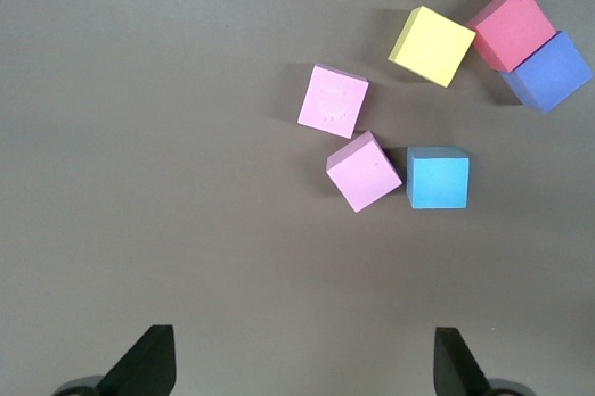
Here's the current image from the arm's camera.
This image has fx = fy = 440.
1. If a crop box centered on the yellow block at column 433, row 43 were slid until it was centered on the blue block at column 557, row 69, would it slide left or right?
right
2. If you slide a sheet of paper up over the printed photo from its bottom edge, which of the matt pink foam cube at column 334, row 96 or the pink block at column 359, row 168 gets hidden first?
the pink block
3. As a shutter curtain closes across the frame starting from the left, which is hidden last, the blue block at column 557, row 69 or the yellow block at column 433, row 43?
the blue block
